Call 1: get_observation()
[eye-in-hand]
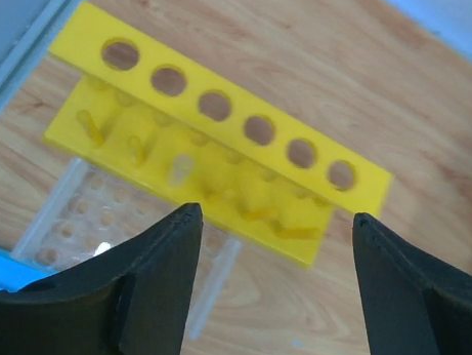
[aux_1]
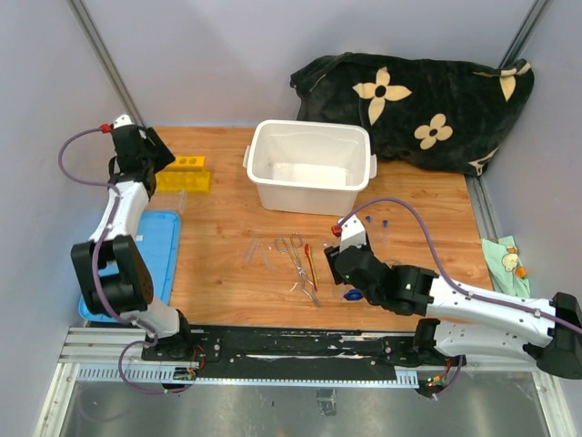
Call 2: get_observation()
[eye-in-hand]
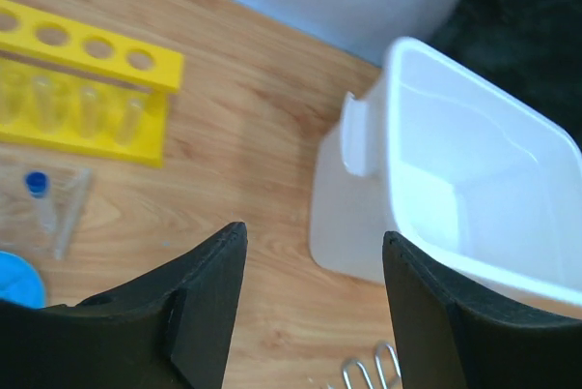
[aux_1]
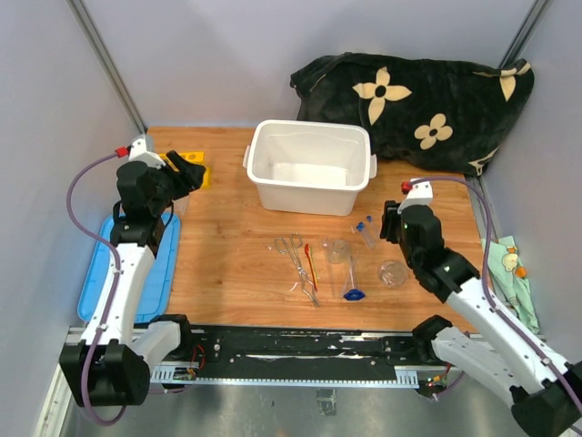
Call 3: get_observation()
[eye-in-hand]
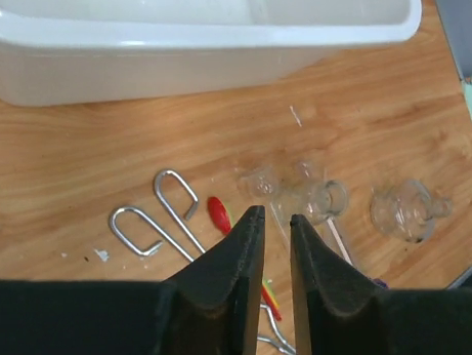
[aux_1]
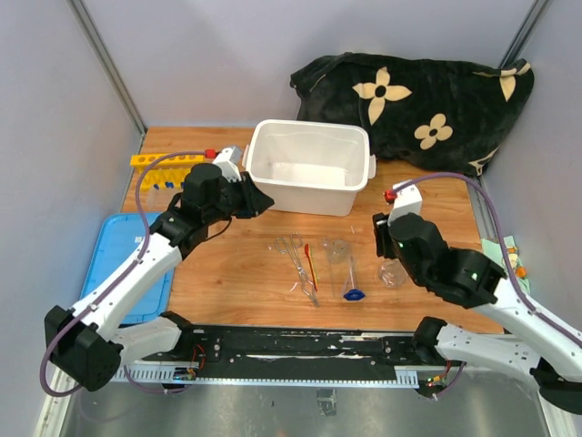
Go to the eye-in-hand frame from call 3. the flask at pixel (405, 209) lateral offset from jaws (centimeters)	right: 15.0
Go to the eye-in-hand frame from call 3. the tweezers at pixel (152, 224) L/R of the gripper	left
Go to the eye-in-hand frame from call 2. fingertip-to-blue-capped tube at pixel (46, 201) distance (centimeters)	29.3
